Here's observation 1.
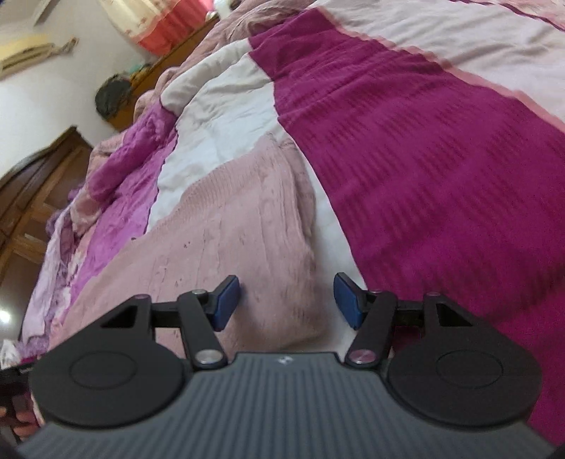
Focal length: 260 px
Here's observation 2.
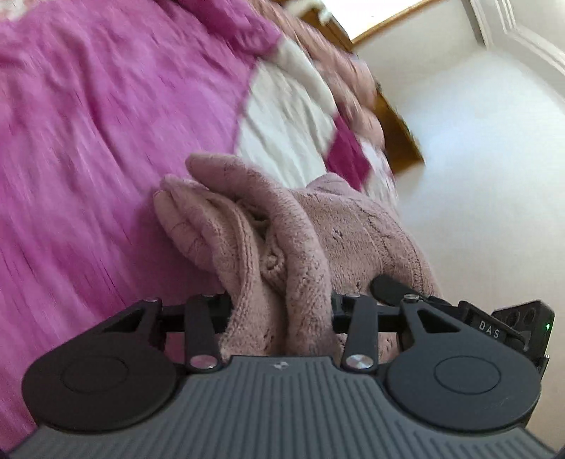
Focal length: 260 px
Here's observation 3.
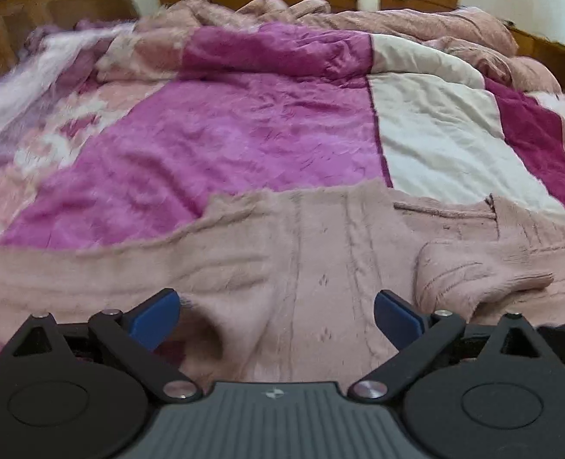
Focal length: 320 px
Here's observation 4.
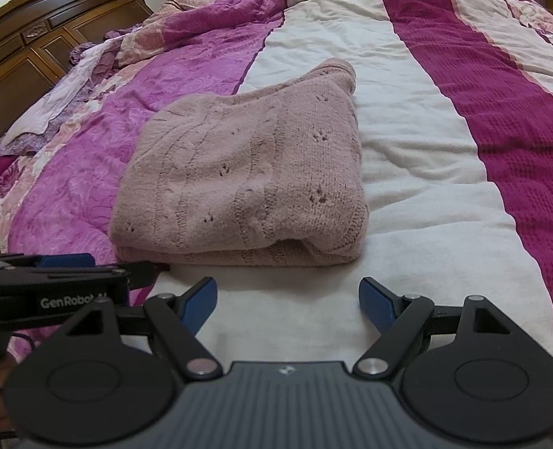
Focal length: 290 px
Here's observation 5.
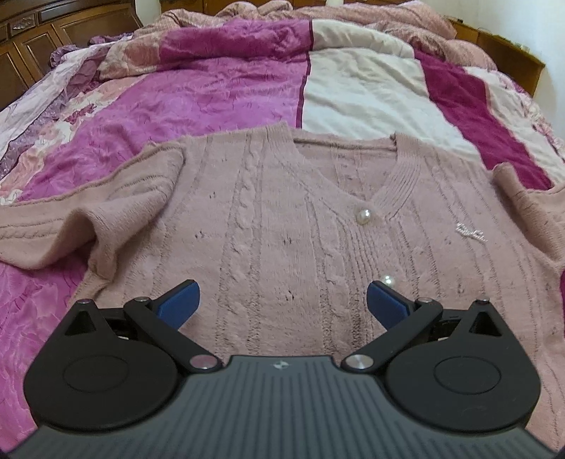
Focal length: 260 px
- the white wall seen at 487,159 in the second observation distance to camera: 158.3 cm
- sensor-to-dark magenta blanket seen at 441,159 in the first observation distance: 14.9 cm
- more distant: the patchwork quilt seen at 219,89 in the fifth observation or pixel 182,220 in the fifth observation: the patchwork quilt seen at 219,89 in the fifth observation
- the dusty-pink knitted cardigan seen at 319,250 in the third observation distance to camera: 26.4 cm
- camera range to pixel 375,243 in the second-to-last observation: 16.9 cm
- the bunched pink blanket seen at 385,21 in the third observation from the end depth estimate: 84.4 cm
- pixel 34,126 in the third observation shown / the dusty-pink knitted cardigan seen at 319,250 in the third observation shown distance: 55.3 cm
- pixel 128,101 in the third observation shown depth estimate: 51.9 cm
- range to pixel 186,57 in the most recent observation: 53.8 cm
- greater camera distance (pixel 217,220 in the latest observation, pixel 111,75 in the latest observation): pixel 111,75 in the latest observation
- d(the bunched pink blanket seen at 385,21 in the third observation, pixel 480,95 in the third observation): 50.8 cm
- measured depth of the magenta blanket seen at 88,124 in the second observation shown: 19.4 cm
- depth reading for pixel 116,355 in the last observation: 5.4 cm
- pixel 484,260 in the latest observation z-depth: 18.6 cm
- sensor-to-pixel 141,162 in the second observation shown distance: 23.5 cm
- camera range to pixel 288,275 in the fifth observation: 18.5 cm
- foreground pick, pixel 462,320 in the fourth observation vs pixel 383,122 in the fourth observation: pixel 462,320 in the fourth observation
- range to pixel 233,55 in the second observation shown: 53.0 cm
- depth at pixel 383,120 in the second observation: 217.5 cm
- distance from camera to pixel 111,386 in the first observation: 3.9 cm
